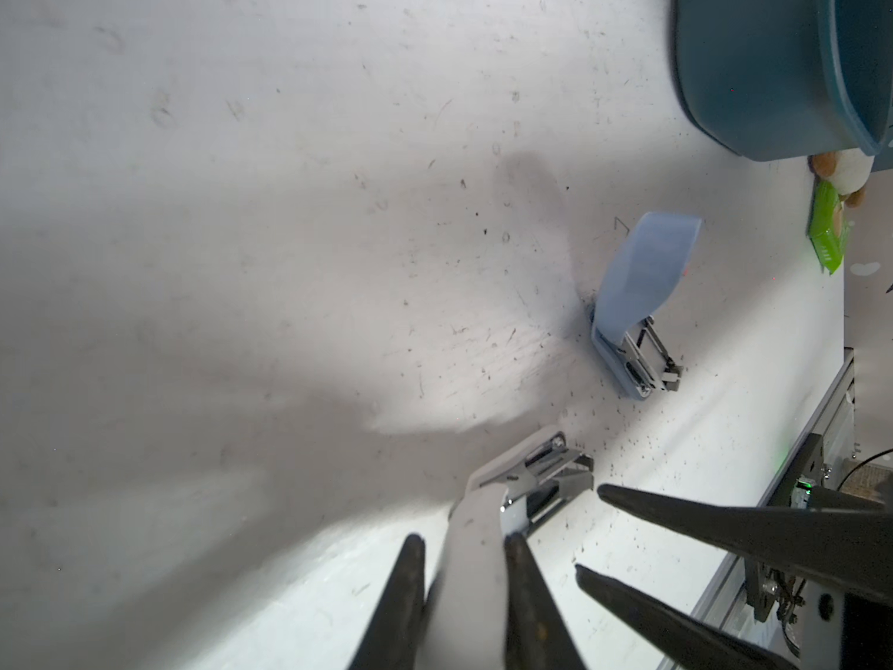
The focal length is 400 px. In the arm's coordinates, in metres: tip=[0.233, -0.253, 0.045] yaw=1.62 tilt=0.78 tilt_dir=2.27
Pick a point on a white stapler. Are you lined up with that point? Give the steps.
White stapler: at (477, 591)
Going straight down, the gripper lands at: (388, 502)
Error right in the image: about -0.012 m (measured in the arm's xy plane; from this camera angle, the point appears right of the landing spot)
Error up in the image: about 0.007 m (measured in the arm's xy plane; from this camera angle, the point appears below the landing spot)
Image right, in the arm's axes = (cos(yaw), sin(yaw)) = (cos(1.62), sin(1.62)) = (-0.049, 0.999)
Image up, in the arm's axes = (-sin(yaw), cos(yaw)) = (-0.999, -0.049)
Move = error right * image right + error up * image up = -0.012 * (-0.049, 0.999) + 0.007 * (-0.999, -0.049) = (-0.006, -0.012) m
Goal = tip + move = (0.233, -0.253) + (-0.006, -0.012) = (0.227, -0.265) m
Distance to move = sqrt((-0.006)^2 + (-0.012)^2) = 0.013 m
Lined up (within 0.02 m)? 0.013 < 0.02, so yes
